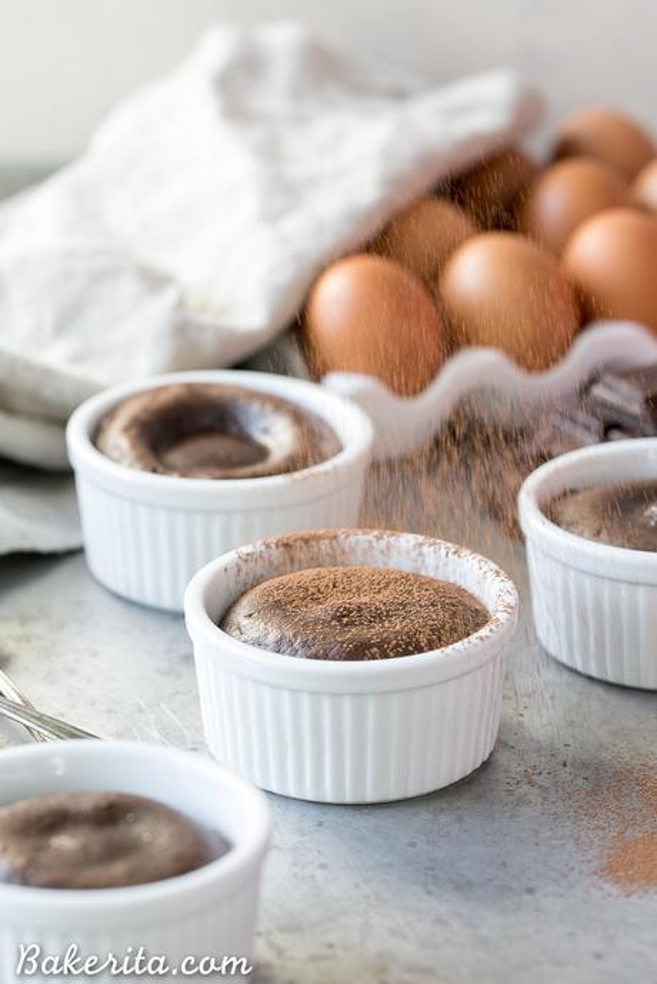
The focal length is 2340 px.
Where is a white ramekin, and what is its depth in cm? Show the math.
Position in the image: (349, 699)
Endpoints: (197, 676), (500, 684)
Size in the image = sqrt((500 - 197)^2 + (684 - 676)^2) = 303 px
Physical size: about 7.7 cm
Depth = focal length * physical size / size in the image = 2340 * 7.7 / 303 = 59.5 cm
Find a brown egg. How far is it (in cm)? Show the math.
Position in the image: (373, 323)
Endpoints: (314, 286), (439, 366)
Size in the image = sqrt((439 - 314)^2 + (366 - 286)^2) = 148 px
Physical size: about 5.0 cm
Depth = focal length * physical size / size in the image = 2340 * 5.0 / 148 = 79.1 cm
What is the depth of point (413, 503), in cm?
77.4
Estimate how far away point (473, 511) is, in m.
0.769
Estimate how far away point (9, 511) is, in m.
0.751
